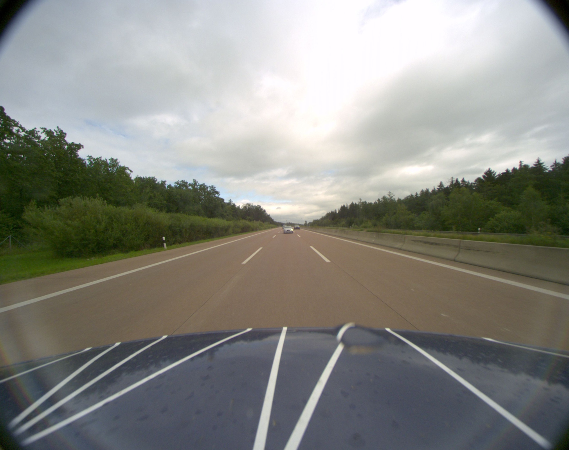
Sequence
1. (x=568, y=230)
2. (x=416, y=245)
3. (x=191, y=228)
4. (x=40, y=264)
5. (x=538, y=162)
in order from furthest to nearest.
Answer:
(x=538, y=162), (x=568, y=230), (x=191, y=228), (x=40, y=264), (x=416, y=245)

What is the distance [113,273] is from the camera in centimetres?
780

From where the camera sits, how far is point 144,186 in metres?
51.1

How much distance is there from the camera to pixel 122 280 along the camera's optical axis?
21.8 feet

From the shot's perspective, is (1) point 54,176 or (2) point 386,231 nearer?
(2) point 386,231

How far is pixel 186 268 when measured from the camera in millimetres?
8300

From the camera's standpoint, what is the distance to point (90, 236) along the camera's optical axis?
13.9 meters

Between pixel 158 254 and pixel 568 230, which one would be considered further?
pixel 568 230

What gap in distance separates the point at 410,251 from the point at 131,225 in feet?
69.0

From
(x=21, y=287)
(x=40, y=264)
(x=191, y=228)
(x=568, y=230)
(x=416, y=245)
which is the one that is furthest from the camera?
(x=568, y=230)

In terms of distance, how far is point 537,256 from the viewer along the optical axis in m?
5.14

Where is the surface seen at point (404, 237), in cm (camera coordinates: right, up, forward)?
(658, -58, 1102)

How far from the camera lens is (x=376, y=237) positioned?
14550 mm

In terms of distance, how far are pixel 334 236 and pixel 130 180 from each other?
147 ft

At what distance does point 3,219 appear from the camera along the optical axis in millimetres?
21114

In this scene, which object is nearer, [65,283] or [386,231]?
[65,283]

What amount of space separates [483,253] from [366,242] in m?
9.21

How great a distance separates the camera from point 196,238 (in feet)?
89.7

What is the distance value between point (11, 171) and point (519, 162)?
120996mm

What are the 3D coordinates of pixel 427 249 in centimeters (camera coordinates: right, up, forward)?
(654, -102, 924)

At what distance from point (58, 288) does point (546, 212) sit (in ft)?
183

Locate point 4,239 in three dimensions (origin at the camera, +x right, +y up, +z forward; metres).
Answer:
(-28.61, -1.25, 20.31)

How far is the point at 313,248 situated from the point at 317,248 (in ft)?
1.25
